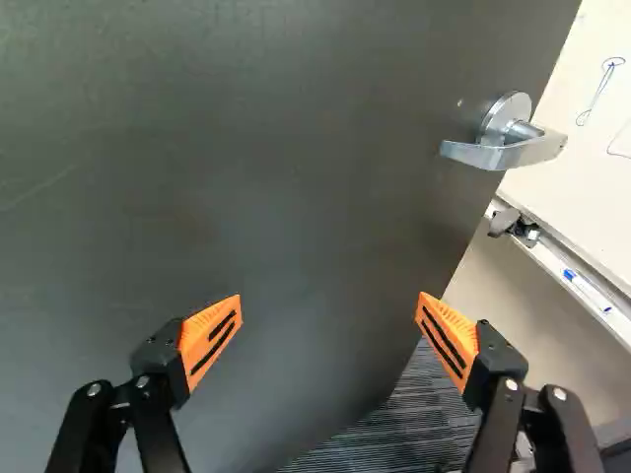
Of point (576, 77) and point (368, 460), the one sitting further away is point (368, 460).
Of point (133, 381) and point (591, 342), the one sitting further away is point (591, 342).
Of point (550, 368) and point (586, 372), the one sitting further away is point (550, 368).
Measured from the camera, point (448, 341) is fourteen centimetres away.
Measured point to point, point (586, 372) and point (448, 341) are ninety centimetres apart.
